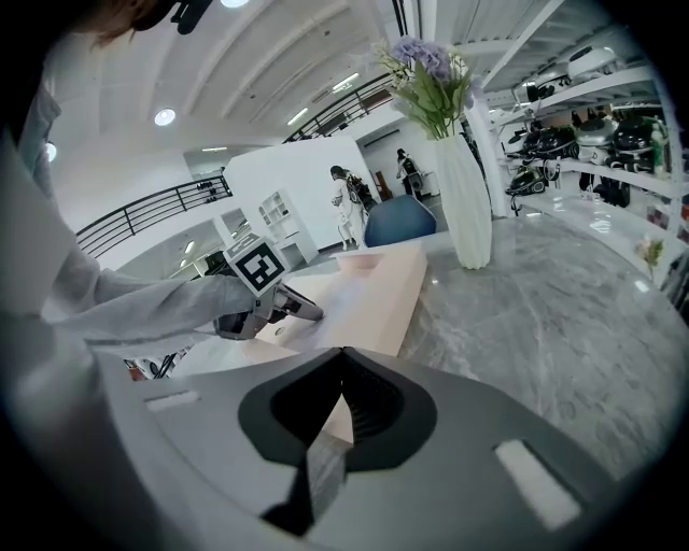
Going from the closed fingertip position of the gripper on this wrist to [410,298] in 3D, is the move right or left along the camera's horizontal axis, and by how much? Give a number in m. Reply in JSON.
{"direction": "right", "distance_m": 0.100}

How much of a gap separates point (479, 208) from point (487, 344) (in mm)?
182

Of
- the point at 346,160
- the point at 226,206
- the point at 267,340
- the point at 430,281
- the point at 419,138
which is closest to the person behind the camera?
the point at 430,281

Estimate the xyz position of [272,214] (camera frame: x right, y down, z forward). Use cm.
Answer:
(-191.4, -144.9, 396.9)

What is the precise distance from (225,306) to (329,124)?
222.91 inches

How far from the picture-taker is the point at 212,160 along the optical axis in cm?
463.6

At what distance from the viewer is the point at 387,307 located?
0.184 metres

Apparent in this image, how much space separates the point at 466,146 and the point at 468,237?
0.133 m

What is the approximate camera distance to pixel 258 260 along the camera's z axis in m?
0.212

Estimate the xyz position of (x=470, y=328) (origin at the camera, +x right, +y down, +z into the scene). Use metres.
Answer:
(0.148, 0.070, 0.159)

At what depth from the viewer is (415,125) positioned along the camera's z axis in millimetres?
3411

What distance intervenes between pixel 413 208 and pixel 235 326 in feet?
3.305

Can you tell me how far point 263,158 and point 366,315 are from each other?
4.637 m

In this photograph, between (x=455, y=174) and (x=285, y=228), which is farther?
(x=285, y=228)

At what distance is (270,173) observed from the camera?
3.460 metres

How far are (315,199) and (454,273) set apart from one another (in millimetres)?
3719

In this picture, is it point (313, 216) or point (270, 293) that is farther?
point (313, 216)

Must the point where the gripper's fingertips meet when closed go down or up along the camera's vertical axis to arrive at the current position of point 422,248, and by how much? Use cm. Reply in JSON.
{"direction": "up", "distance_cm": 9.4}

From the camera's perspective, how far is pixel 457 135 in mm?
159

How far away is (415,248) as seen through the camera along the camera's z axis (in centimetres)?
28.4

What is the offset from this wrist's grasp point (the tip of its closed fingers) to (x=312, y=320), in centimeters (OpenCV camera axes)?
(-5.5, 4.2, 18.8)

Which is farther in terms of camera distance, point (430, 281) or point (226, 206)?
point (226, 206)

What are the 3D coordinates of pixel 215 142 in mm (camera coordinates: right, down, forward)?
(-4673, -4583, 4016)

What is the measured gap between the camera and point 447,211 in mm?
227

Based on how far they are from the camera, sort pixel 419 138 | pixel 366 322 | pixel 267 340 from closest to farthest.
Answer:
1. pixel 366 322
2. pixel 267 340
3. pixel 419 138

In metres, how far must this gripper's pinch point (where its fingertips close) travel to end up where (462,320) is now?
0.168

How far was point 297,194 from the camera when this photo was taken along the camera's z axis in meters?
3.548
